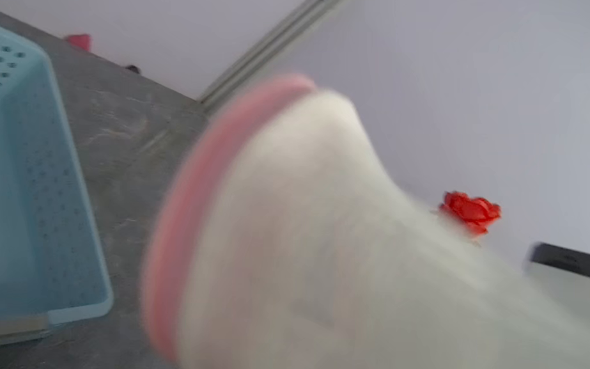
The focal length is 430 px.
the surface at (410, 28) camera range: 80.8 centimeters
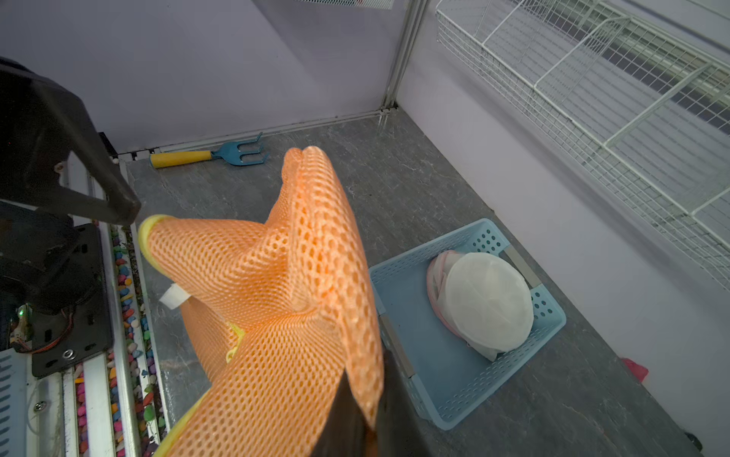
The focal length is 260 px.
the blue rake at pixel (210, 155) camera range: 53.1 centimeters
